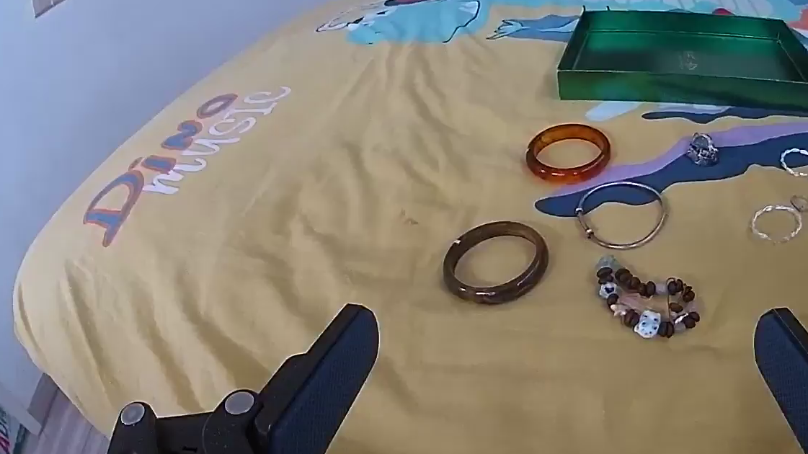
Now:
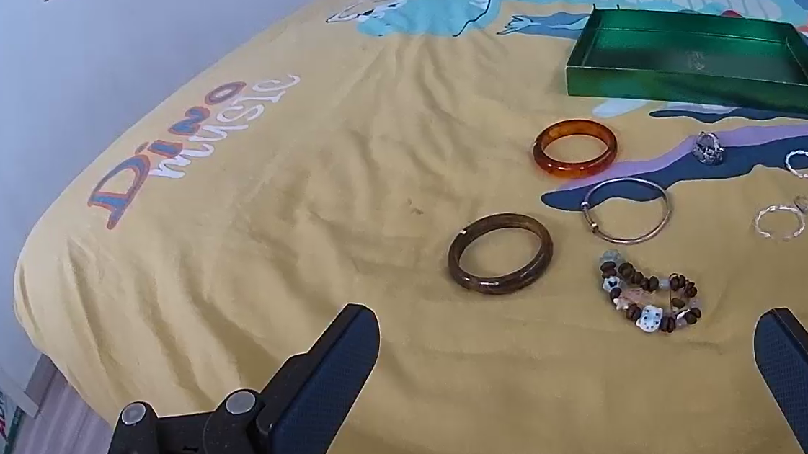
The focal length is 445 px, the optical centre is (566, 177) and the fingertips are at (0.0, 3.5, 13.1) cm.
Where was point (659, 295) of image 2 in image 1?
[657, 300]
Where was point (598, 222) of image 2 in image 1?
[593, 227]
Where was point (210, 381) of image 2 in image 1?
[210, 399]
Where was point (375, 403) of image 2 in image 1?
[376, 420]
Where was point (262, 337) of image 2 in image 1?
[261, 354]
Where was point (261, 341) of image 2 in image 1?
[259, 357]
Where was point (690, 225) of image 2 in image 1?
[686, 228]
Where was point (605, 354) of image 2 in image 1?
[604, 363]
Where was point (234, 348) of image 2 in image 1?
[233, 366]
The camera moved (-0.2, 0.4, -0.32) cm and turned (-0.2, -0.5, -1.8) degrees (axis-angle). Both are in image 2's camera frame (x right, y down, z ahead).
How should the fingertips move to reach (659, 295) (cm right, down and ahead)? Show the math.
Match in image 1: (657, 300)
Lens distortion: small
Corrected for the turn = (657, 300) rotated by (0.2, 0.5, 1.8) degrees = (657, 301)
Shift in y = 301 - 295 = 6 px, too small to triangulate
Depth ~ 27.0 cm
Right of the camera ~ 5.9 cm
Down from the camera ~ 7.5 cm
From the fingertips = (right, down, depth) - fingertips = (5.9, 7.5, 27.0) - (0.0, 3.5, 13.1) = (5.9, 4.0, 13.9) cm
Would closing now pinch that exact spot? no
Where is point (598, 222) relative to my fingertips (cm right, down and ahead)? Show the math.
Match in image 1: (593, 227)
Lens distortion: small
Corrected for the turn = (593, 227) rotated by (0.2, 0.5, 1.8) degrees = (595, 226)
Shift in y = 226 - 222 = 4 px, too small to triangulate
Depth ~ 33.1 cm
Right of the camera = (x - centre x) * depth / focal length = (598 - 566) * 33.1 / 445 = 2.4 cm
Down from the camera = (y - centre y) * depth / focal length = (222 - 177) * 33.1 / 445 = 3.3 cm
From the fingertips = (right, down, depth) - fingertips = (2.4, 3.3, 33.1) - (0.0, 3.5, 13.1) = (2.4, -0.2, 20.0) cm
Would closing now pinch that exact spot? no
